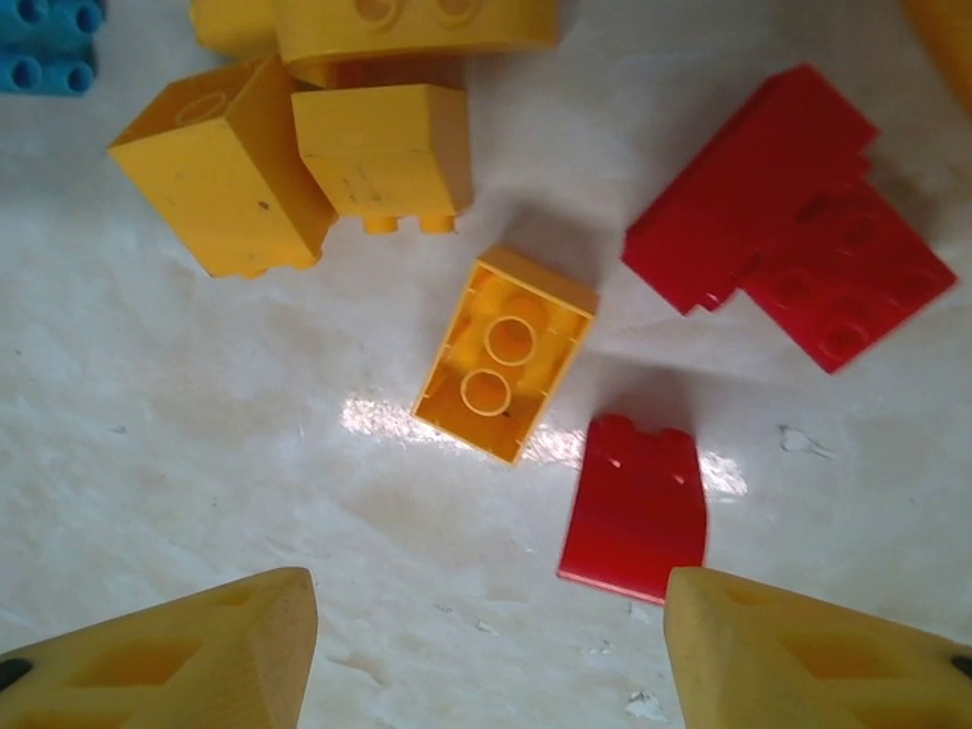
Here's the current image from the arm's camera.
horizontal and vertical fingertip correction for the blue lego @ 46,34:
11.3 centimeters to the left / 8.4 centimeters up
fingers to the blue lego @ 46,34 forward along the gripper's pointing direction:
10.7 centimeters
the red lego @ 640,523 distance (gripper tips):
5.7 centimeters
